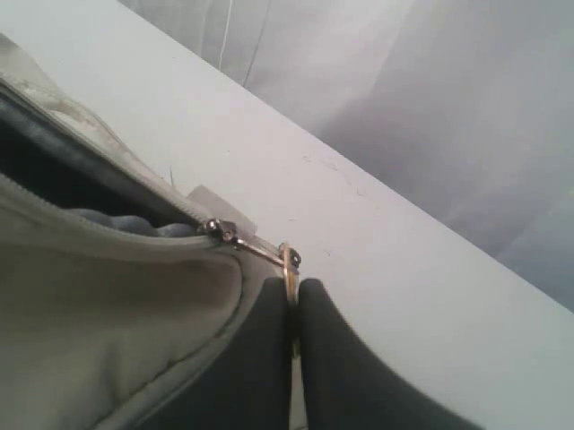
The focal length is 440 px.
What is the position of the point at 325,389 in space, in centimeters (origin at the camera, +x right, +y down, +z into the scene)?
(0.6, 3.0, 7.0)

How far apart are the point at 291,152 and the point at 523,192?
25.9 cm

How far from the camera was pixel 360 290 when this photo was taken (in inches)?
16.19

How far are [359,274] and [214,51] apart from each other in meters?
0.39

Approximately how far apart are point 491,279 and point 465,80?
21.0cm

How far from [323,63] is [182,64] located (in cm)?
17.4

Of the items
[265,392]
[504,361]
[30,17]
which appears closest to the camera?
[265,392]

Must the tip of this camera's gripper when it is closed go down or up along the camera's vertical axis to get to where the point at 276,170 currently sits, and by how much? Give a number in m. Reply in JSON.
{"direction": "up", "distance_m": 0.061}

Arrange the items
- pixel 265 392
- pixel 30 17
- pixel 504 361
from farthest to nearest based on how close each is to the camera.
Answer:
pixel 30 17 > pixel 504 361 > pixel 265 392

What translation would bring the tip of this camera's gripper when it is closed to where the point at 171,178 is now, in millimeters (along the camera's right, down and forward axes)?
(-113, -50, 309)

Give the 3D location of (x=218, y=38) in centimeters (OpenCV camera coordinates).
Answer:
(-9.5, -21.9, 61.8)

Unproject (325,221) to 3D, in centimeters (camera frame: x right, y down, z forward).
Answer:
(4.0, 2.7, 45.4)

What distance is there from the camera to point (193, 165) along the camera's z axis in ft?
1.47

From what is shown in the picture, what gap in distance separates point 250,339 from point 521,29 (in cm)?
42.7

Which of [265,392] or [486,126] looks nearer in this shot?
[265,392]

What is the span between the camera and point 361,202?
48.8cm

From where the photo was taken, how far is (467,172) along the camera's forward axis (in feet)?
1.68

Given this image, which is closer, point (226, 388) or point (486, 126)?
point (226, 388)

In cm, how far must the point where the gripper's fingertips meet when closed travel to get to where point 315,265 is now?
29.7

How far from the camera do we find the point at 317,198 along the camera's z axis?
472 millimetres

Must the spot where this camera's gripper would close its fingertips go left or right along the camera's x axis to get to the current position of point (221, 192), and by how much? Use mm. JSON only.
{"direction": "left", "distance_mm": 65}

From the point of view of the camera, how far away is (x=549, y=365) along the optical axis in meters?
0.42

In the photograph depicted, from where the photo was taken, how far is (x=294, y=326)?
10.1 cm

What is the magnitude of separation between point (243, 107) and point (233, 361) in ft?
1.56

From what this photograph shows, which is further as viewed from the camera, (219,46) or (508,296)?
(219,46)

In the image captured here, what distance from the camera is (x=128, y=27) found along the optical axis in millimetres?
563

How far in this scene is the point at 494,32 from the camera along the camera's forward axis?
0.42m
